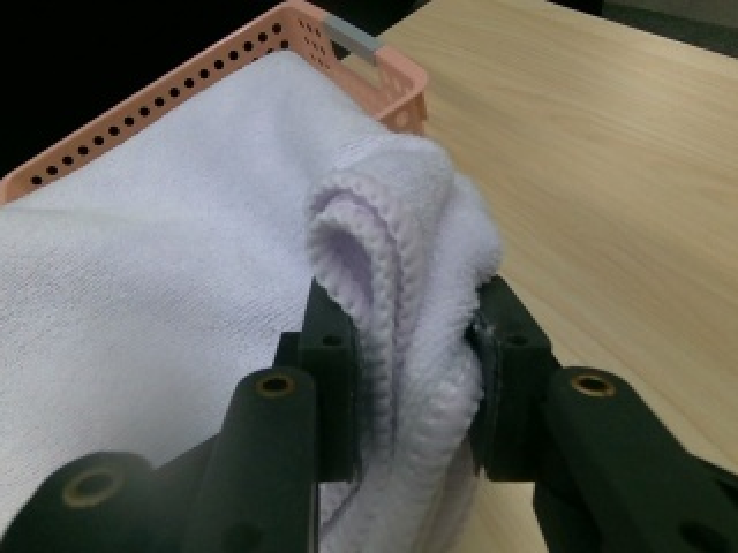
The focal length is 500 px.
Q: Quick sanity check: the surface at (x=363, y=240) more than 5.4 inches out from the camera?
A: nope
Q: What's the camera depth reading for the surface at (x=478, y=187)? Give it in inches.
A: 13.9
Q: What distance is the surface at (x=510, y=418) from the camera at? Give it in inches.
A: 3.1
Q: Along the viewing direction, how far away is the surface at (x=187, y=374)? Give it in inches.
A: 5.4
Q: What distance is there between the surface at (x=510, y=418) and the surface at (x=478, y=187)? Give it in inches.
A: 11.5
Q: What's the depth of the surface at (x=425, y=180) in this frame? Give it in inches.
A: 3.8
